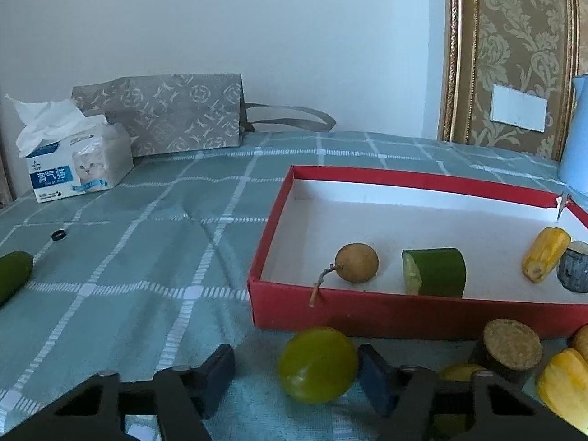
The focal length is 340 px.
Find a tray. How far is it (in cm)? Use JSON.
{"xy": [325, 207], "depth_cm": 31.1}
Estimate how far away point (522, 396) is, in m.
0.074
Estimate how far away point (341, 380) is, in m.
0.135
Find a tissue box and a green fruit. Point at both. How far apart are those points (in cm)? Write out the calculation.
Tissue box: pixel (91, 161), depth ≈ 35.0 cm
Green fruit: pixel (317, 362), depth ≈ 13.3 cm
Offset in the image plane ≈ 31.6 cm
Depth offset = 35.0 - 13.3 = 21.7 cm
Straight-line distance = sqrt(offset in the image plane^2 + depth offset^2) = sqrt(31.6^2 + 21.7^2) = 38.3 cm
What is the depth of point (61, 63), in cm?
61.1
